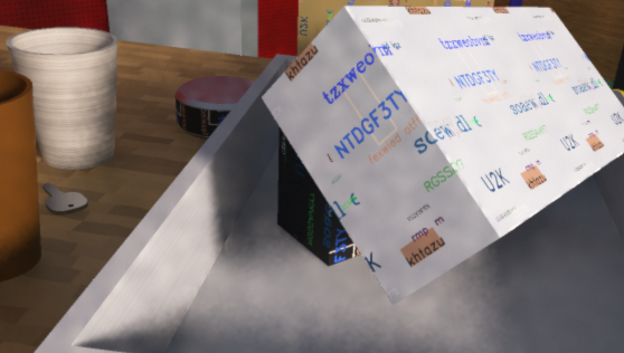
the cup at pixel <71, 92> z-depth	50.7 cm
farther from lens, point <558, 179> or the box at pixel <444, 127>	point <558, 179>
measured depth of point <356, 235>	30.1 cm
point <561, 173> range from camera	32.4 cm
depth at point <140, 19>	264.1 cm
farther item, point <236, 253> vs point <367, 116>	point <236, 253>
